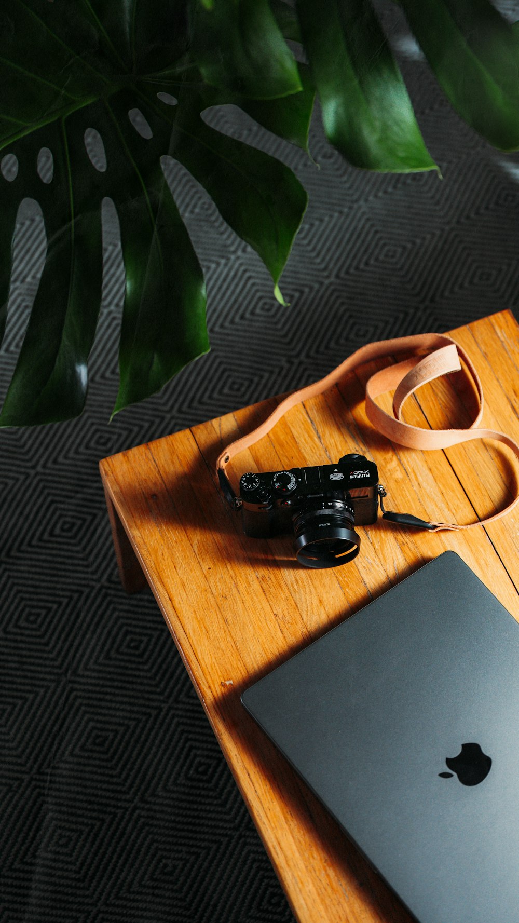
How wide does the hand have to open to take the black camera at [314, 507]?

around 119 mm

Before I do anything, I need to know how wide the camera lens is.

around 60 mm

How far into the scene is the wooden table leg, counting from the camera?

around 1234 mm

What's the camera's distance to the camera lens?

around 951 mm

